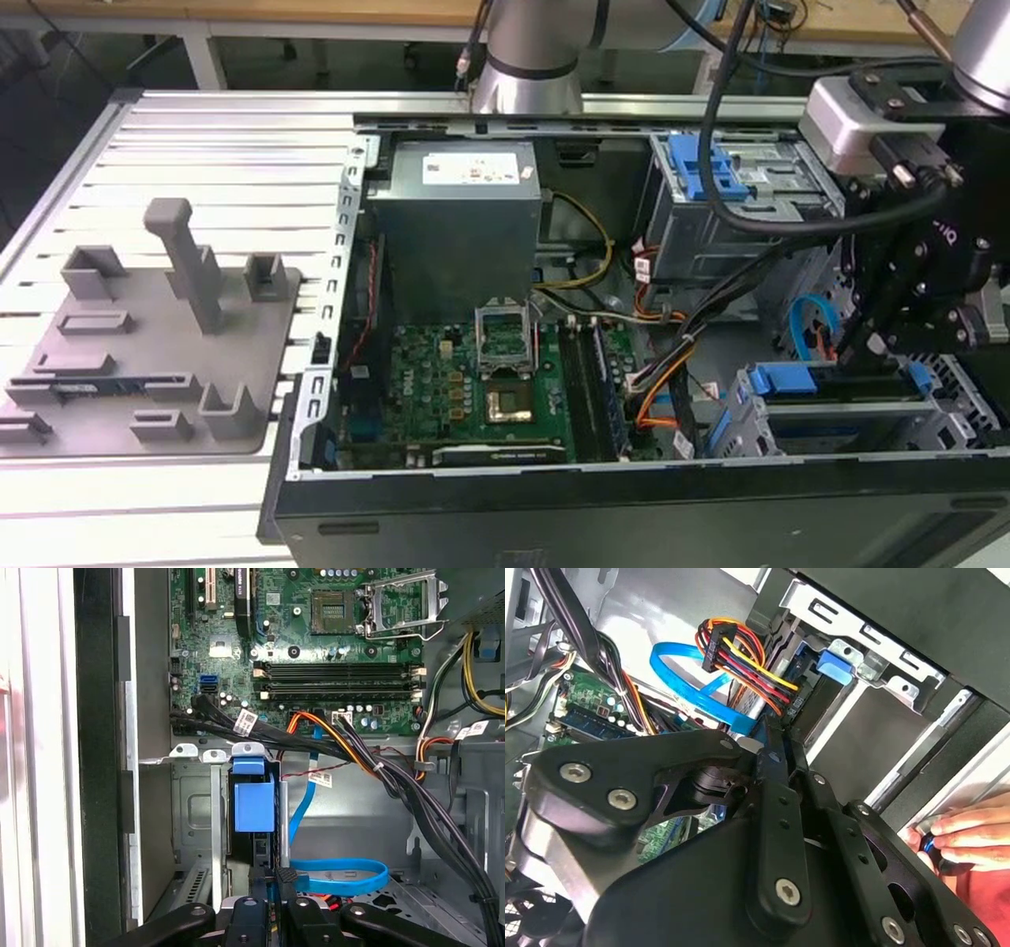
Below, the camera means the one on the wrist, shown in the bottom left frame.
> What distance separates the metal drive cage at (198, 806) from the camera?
About 325 millimeters
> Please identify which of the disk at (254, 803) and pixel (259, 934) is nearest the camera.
Pixel (259, 934)
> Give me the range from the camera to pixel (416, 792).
About 231 millimeters
